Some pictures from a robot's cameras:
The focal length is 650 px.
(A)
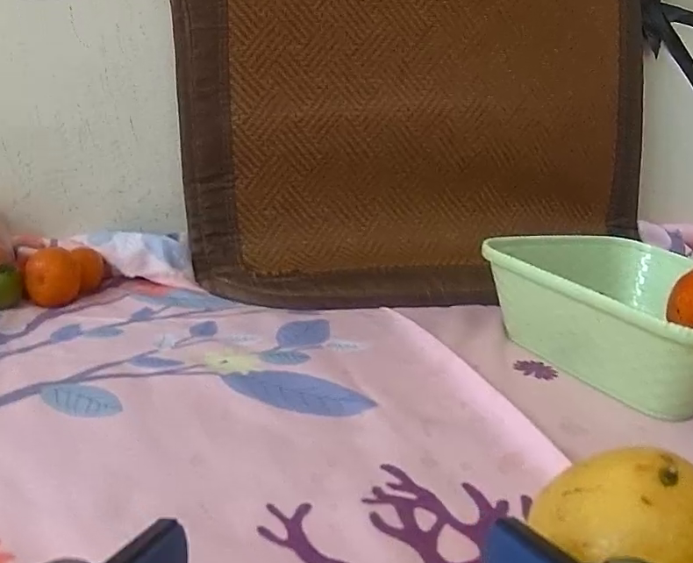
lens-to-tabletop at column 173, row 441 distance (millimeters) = 245
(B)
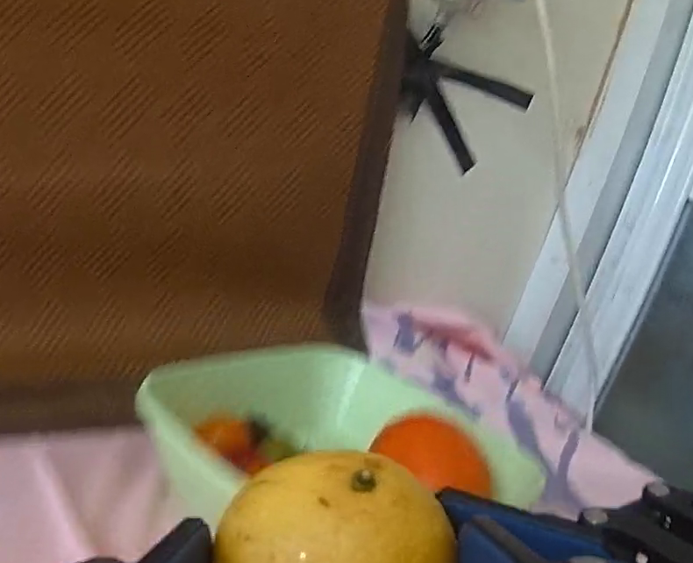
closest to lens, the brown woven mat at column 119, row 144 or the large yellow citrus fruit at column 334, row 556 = large yellow citrus fruit
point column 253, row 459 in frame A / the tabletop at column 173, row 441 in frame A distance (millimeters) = 34
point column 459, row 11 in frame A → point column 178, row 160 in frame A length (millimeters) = 239
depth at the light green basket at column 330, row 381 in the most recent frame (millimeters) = 415
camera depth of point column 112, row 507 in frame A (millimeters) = 202
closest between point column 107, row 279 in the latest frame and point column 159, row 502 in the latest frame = point column 159, row 502 in the latest frame
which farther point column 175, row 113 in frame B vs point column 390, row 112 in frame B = point column 390, row 112 in frame B
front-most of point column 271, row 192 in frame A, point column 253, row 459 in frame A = point column 253, row 459 in frame A
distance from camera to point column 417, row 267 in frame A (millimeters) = 470
